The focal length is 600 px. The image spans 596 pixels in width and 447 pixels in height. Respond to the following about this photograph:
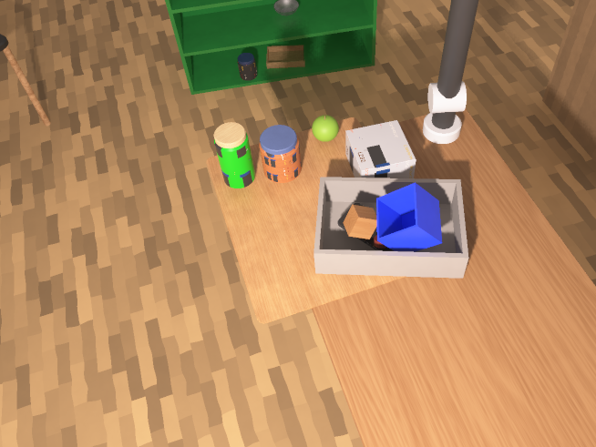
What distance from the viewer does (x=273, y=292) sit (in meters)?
1.214

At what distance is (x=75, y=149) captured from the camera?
267.2 cm

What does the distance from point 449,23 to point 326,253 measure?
522 millimetres

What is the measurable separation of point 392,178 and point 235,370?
39.81 inches

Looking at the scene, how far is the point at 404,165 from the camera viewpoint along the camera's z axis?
1.303 meters

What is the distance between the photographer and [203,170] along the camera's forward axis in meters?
2.541

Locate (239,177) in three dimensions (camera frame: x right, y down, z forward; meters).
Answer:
(-0.133, -0.105, 1.349)

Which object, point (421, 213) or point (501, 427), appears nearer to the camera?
point (501, 427)

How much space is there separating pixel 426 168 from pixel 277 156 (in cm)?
35.3

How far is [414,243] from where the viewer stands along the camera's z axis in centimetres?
116.4

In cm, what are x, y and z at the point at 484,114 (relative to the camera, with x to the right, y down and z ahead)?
(82.9, -48.6, 262.5)

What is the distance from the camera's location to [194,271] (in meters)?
2.237

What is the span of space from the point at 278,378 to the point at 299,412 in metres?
0.136

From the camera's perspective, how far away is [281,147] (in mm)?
1305

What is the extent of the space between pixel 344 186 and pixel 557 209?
1341mm

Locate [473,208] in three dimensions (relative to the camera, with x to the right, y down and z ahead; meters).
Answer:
(0.388, -0.032, 1.307)

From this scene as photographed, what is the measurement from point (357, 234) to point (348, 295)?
0.125 meters

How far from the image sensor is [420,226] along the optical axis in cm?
111.2

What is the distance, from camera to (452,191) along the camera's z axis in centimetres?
127.7
